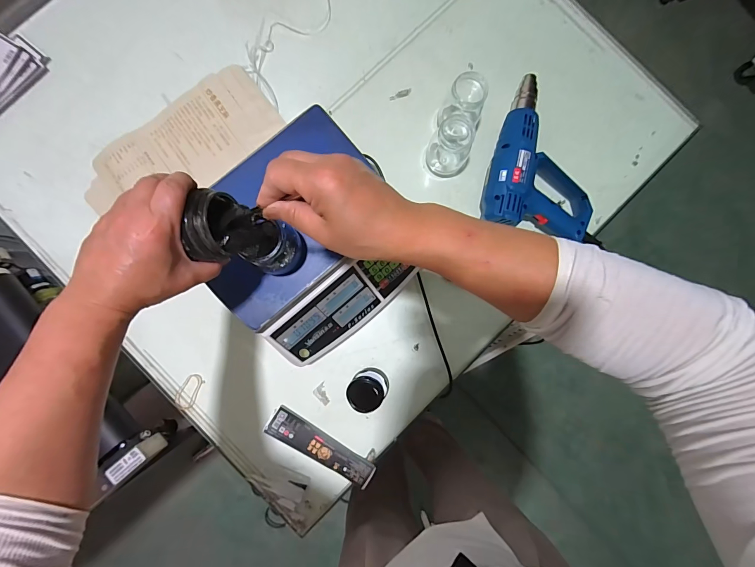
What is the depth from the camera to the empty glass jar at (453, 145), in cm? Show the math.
Edges: (466, 115), (436, 175)
True size across the line of sight ≈ 11.1 cm
Size in pixels = sqrt((466 - 436)^2 + (175 - 115)^2) = 67 px
Focal length ≈ 330 px
Depth = focal length * true size / size in pixels = 330 * 11.1 / 67 = 54.7 cm
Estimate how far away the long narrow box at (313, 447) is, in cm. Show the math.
Edges: (271, 417), (372, 477)
True size across the line of sight ≈ 19.0 cm
Size in pixels = sqrt((372 - 271)^2 + (477 - 417)^2) = 117 px
Depth = focal length * true size / size in pixels = 330 * 19.0 / 117 = 53.6 cm
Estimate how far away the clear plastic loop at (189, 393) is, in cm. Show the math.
Edges: (197, 373), (180, 408)
True size across the line of sight ≈ 6.3 cm
Size in pixels = sqrt((197 - 180)^2 + (408 - 373)^2) = 39 px
Depth = focal length * true size / size in pixels = 330 * 6.3 / 39 = 53.3 cm
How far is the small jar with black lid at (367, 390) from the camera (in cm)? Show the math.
Edges: (367, 368), (367, 413)
True size across the line of sight ≈ 7.4 cm
Size in pixels = 413 - 368 = 45 px
Depth = focal length * true size / size in pixels = 330 * 7.4 / 45 = 54.3 cm
